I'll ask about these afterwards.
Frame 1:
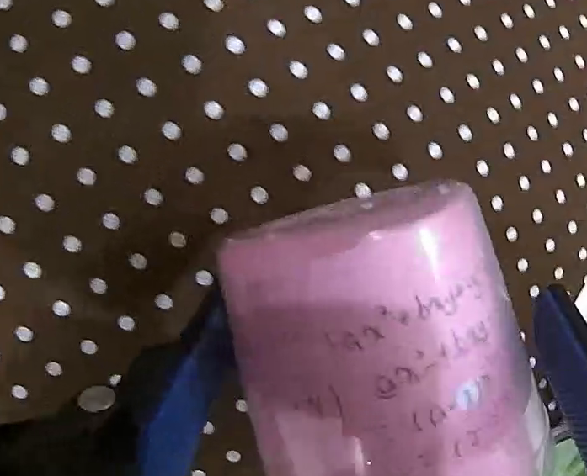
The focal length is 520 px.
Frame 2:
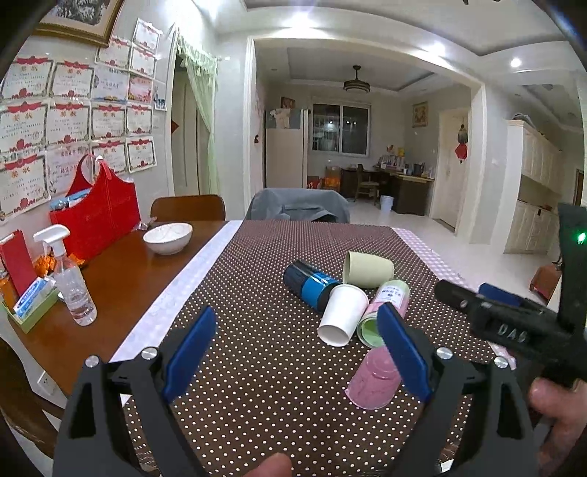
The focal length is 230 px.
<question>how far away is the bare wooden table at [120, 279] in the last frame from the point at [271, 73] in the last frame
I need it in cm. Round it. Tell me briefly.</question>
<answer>427 centimeters</answer>
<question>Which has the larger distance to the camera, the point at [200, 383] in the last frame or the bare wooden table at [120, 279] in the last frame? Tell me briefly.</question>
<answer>It's the bare wooden table at [120, 279] in the last frame.</answer>
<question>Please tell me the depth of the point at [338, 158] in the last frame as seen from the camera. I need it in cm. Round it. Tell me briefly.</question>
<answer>Close to 485 centimeters.</answer>
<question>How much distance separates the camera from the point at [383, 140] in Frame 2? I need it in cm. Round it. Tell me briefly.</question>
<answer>Somewhere near 457 centimeters.</answer>
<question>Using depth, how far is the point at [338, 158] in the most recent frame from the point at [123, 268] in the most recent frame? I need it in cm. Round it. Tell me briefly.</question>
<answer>Just about 503 centimeters.</answer>
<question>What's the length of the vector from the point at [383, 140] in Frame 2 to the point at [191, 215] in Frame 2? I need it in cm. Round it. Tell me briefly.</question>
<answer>Roughly 495 centimeters in a straight line.</answer>
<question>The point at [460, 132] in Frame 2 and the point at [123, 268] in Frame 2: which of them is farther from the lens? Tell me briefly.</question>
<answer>My answer is the point at [460, 132] in Frame 2.</answer>
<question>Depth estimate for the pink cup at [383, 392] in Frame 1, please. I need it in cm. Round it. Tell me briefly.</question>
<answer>Estimated at 8 centimeters.</answer>
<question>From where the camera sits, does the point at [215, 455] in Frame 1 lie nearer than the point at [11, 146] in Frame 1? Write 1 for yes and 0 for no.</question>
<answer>0</answer>
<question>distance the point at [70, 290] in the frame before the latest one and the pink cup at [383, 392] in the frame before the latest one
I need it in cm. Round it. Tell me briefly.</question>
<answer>They're about 8 centimeters apart.</answer>
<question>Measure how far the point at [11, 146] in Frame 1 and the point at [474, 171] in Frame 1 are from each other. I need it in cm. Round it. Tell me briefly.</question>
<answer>Somewhere around 12 centimeters.</answer>
